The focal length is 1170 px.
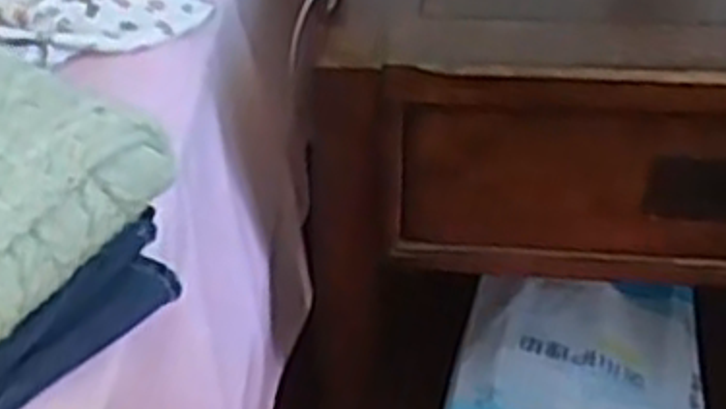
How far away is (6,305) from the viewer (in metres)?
0.550

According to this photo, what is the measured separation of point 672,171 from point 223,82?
33.8 centimetres

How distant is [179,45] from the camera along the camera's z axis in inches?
34.06

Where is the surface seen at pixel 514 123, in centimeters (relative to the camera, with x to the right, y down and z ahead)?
(10.1, -5.5, 80.9)

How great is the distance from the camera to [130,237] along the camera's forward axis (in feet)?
2.208

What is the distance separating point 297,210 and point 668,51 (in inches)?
14.35

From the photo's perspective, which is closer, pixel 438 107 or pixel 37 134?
pixel 37 134

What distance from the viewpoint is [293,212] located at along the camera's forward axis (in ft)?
3.372

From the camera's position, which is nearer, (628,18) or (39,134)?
(39,134)

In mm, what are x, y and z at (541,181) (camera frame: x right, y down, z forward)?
(126, -17, 854)

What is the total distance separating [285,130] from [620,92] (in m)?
0.328

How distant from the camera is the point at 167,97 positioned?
840 millimetres

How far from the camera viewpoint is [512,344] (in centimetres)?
118.0

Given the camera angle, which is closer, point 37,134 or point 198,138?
point 37,134

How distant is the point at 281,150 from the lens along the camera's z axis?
1.005 m

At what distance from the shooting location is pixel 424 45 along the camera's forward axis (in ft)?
2.705

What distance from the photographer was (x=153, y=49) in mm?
844

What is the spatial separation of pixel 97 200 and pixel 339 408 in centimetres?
54.6

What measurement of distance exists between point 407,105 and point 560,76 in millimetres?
102

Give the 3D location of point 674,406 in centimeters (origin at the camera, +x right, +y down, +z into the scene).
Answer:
(29.3, 19.0, 115.1)

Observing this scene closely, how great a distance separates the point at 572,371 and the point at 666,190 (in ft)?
1.244
